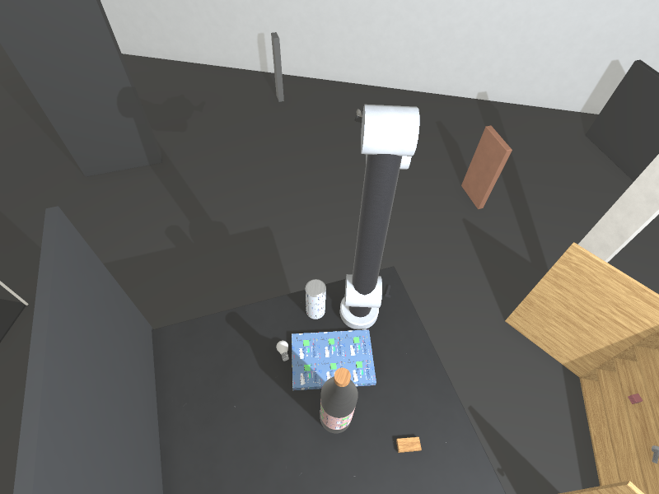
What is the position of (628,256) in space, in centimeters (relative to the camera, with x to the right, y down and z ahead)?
(173.5, 5.5, 234.0)

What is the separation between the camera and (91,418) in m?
0.63

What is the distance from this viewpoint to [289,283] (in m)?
2.17

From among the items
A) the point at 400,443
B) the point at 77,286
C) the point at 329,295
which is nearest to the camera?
the point at 77,286

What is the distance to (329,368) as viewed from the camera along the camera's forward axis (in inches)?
40.22

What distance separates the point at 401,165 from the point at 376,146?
0.643ft

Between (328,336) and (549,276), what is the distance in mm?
1124

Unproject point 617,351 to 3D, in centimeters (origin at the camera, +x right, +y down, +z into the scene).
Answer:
(118.9, 43.4, 166.3)

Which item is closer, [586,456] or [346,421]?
[346,421]

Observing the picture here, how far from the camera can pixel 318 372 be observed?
3.329 feet

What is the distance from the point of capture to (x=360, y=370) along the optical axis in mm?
1020

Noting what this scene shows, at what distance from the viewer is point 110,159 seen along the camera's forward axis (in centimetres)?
254.5

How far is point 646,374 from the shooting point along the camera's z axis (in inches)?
59.45

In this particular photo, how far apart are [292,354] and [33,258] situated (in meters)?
1.95

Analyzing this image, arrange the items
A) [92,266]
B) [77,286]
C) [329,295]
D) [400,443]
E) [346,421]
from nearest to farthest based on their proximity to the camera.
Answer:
[77,286] < [92,266] < [346,421] < [400,443] < [329,295]

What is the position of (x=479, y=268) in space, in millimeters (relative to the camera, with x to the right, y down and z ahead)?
(844, 123, 2260)

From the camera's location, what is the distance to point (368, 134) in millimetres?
654

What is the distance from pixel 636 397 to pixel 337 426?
1.36 meters

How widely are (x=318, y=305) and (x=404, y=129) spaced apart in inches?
21.75

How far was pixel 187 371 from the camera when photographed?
3.368ft

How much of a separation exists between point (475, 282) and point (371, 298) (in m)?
1.39

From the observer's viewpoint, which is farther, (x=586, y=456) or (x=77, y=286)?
(x=586, y=456)

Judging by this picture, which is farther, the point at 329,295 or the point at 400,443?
the point at 329,295
